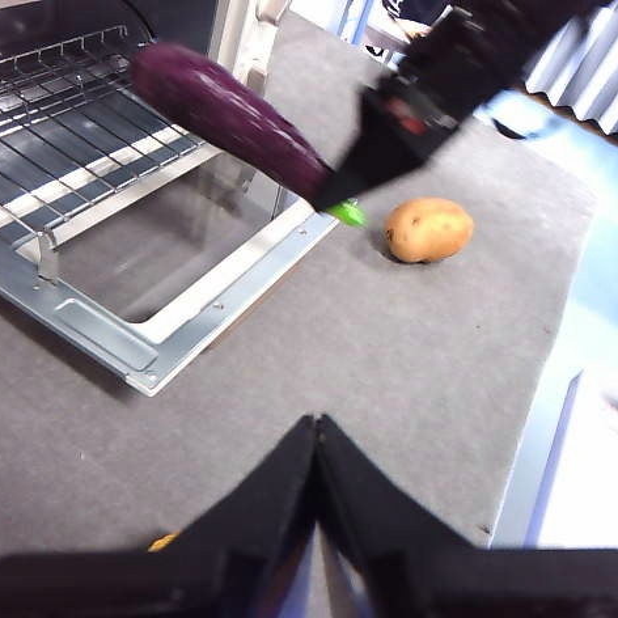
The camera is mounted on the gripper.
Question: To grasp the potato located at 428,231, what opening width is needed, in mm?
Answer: ~63 mm

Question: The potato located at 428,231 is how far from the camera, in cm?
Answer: ~56.2 cm

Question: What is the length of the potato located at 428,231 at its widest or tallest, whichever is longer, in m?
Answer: ~0.089 m

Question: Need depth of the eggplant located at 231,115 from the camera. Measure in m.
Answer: ~0.344 m

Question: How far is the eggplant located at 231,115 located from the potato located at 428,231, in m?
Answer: ~0.270 m

